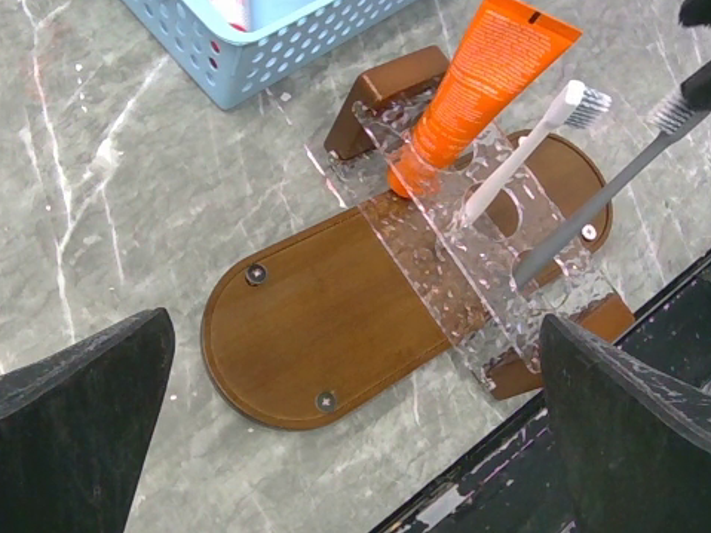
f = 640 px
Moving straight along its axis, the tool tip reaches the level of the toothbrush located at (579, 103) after one hundred eighteen millimetres.
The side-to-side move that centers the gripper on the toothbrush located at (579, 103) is eighty-one millimetres to the right.
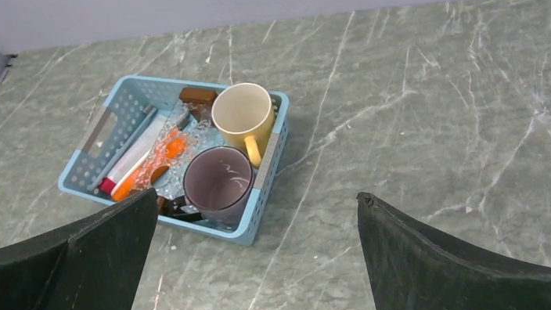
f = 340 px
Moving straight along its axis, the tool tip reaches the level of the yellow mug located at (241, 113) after two hundred seventy-one millimetres.
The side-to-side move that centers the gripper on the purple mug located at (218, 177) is sixty-one millimetres to the left.
